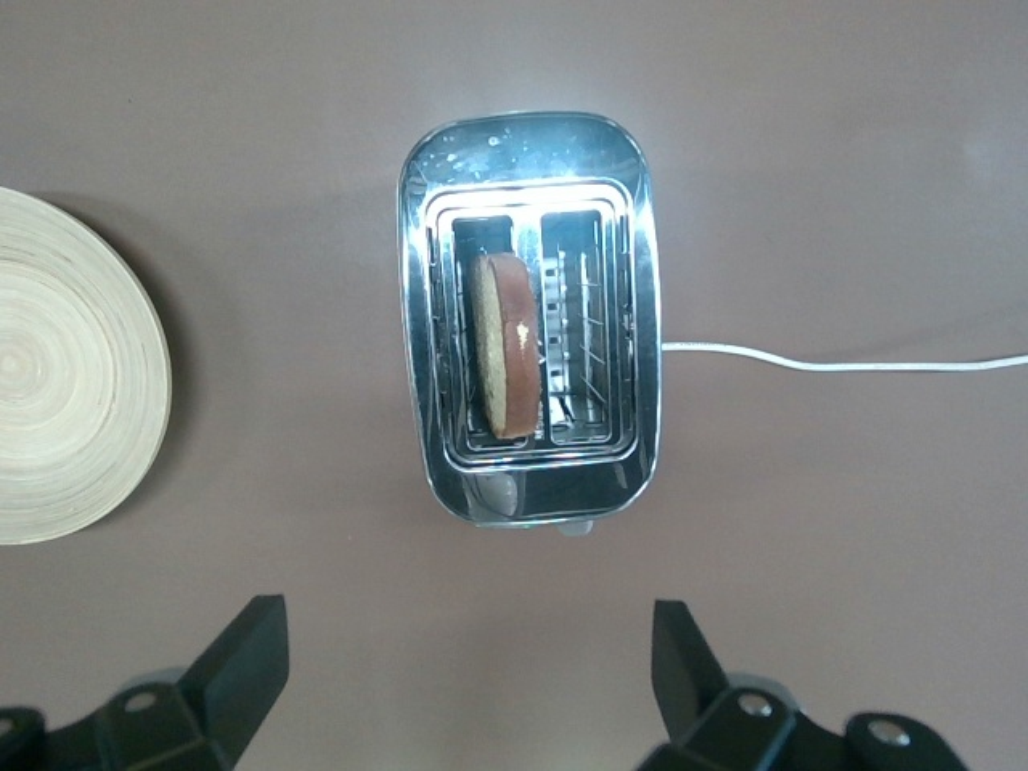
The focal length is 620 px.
[INFO] est. length of the toaster located at (530, 158): 24.8 cm
[INFO] the toaster located at (530, 158) real width: 15.4 cm
[INFO] the toaster located at (530, 158) → the plate located at (74, 386) length: 45.9 cm
[INFO] the bread located at (506, 346) depth value: 31.7 cm
